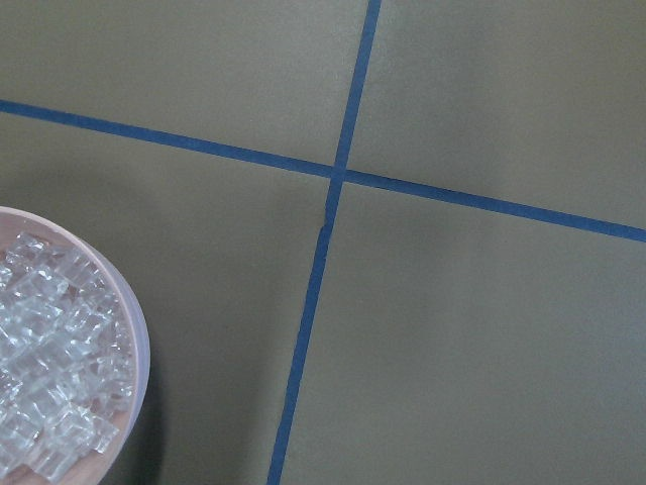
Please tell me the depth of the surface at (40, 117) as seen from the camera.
38.6 cm
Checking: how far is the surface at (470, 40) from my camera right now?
39.0 cm
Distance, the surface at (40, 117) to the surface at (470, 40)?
36.3 cm
